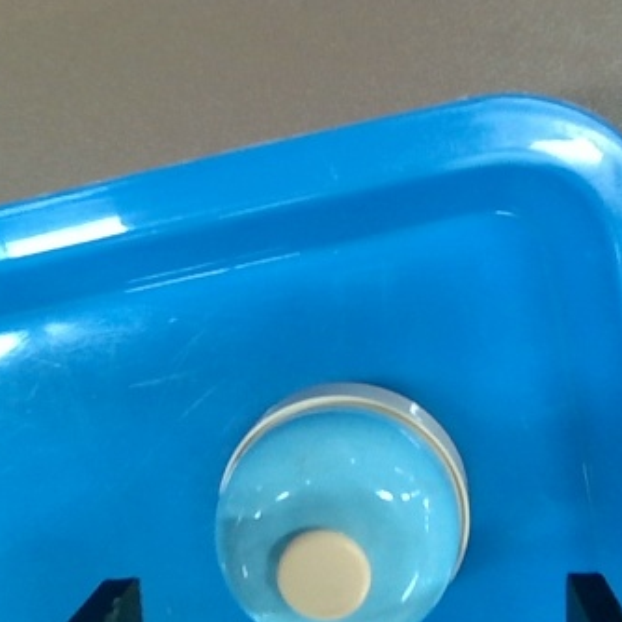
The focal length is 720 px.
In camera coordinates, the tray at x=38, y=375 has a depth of 19.3 centimetres.
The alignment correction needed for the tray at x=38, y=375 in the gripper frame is 8.6 centimetres left and 4.3 centimetres up.
